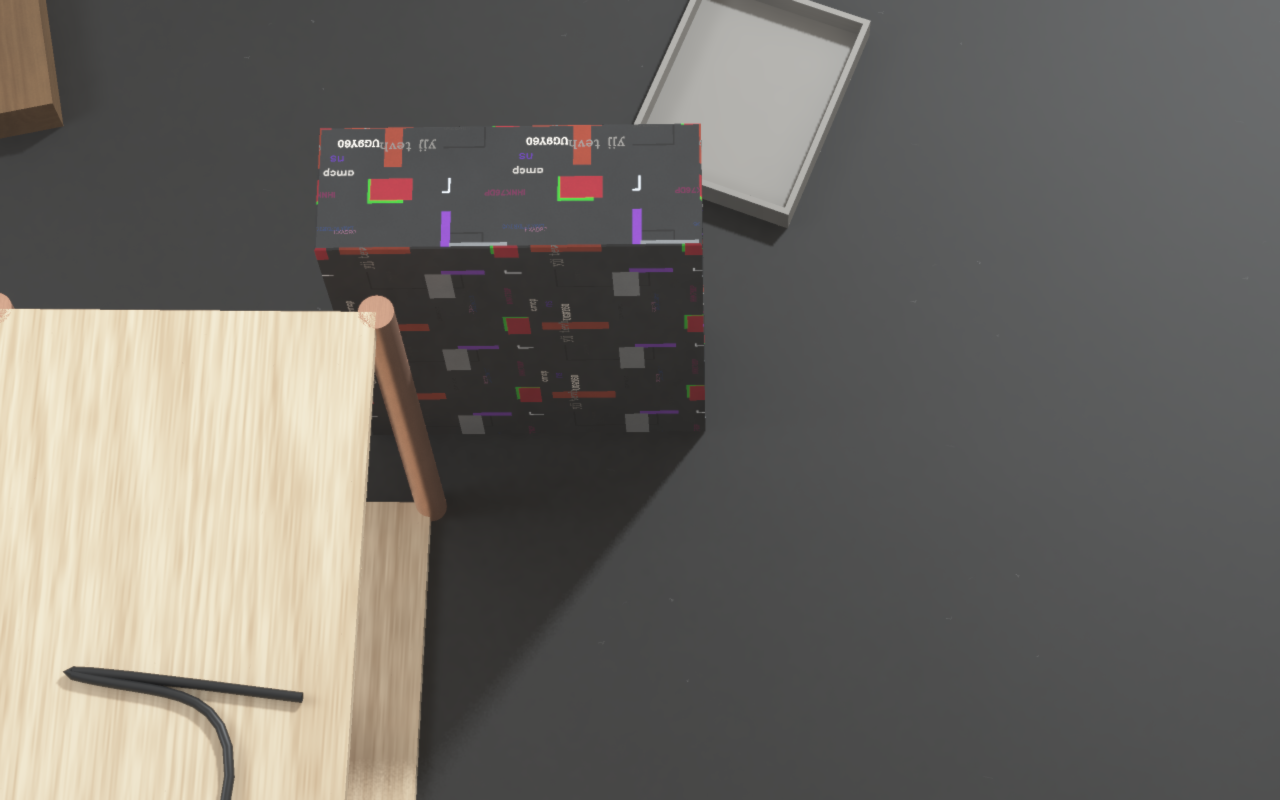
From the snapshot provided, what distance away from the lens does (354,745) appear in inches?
51.67

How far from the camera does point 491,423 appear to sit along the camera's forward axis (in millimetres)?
1365

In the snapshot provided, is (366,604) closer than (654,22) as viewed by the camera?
Yes

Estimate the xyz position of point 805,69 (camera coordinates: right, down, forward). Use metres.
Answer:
(0.087, -0.174, 1.449)

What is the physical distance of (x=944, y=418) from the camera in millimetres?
1374

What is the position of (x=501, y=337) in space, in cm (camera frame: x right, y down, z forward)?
(-6.4, -2.9, 126.6)

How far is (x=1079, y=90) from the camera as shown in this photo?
144.3cm

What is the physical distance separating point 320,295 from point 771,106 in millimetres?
255

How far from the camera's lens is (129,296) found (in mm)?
1413

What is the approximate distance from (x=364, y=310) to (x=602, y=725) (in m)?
0.277

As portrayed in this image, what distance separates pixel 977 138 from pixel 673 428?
0.748 ft

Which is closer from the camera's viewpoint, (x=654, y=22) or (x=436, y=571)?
(x=436, y=571)

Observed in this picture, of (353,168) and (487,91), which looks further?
(487,91)

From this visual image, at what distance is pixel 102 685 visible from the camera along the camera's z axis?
1084 mm

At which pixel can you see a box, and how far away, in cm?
(526, 270), 119.9 cm

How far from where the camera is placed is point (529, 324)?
125.3 cm

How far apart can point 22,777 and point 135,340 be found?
189 mm

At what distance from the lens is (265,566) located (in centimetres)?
110.5
